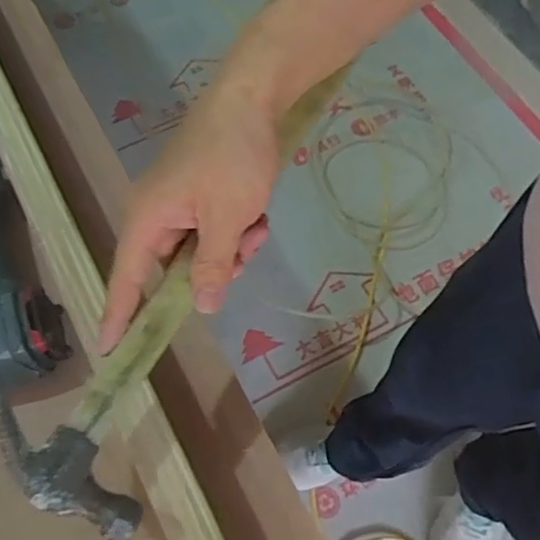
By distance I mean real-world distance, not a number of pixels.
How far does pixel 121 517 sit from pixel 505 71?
4.403ft

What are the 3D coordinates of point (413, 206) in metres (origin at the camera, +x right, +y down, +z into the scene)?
(0.311, -0.140, 1.397)

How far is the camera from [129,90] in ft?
5.056

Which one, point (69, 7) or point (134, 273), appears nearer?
point (134, 273)

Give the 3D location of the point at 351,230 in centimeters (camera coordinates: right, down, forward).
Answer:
(17.9, -8.7, 141.1)

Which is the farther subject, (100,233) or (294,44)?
(100,233)

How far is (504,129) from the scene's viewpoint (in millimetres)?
1566

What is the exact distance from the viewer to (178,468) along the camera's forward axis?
1.256 ft

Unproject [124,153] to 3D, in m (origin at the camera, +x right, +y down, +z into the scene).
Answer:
(-0.330, -0.263, 1.401)

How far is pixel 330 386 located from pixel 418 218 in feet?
1.388

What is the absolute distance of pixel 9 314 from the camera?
422 mm

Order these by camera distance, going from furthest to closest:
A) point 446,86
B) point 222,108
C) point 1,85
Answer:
point 446,86, point 1,85, point 222,108

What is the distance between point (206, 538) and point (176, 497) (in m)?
0.029

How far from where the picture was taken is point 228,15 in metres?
1.649

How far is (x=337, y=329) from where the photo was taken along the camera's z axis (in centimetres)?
129.2

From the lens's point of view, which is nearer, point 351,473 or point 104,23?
point 351,473

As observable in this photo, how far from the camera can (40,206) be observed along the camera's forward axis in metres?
0.457

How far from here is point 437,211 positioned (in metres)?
1.398

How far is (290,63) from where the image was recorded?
1.114 ft

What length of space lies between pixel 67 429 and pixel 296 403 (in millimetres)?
917

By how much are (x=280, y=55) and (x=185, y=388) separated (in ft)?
0.822

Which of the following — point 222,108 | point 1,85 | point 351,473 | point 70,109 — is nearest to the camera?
point 222,108

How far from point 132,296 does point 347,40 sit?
0.621 feet
